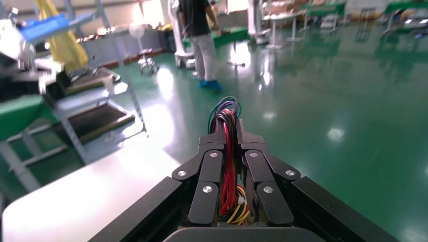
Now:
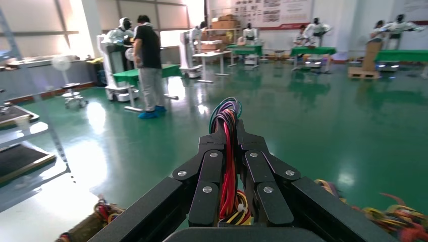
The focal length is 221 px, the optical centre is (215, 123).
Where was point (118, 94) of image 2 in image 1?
[186, 60]
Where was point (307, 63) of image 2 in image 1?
[406, 22]
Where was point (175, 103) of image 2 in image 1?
[242, 70]
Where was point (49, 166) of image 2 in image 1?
[130, 124]
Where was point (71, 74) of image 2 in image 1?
[145, 42]
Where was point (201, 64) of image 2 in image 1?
[270, 28]
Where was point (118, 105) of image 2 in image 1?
[185, 71]
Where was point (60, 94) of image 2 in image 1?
[136, 60]
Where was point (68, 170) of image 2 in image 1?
[144, 129]
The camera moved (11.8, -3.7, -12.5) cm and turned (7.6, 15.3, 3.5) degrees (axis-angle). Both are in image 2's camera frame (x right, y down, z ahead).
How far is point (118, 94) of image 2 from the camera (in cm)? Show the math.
Match in image 1: (186, 60)
Lens distortion: small
Without the rotation = (186, 60) rotated by (-7.6, -15.3, -3.5) degrees = (121, 91)
Disparity in x = 121 - 118 = 3 px, too small to triangulate
Depth by eye ≈ 447.0 cm
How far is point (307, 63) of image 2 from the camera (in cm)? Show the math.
Match in image 1: (406, 22)
Lens distortion: small
Without the rotation = (406, 22) rotated by (-7.6, -15.3, -3.5) degrees = (311, 61)
Disparity in x = 311 - 307 = 4 px, too small to triangulate
Depth by eye ≈ 728.2 cm
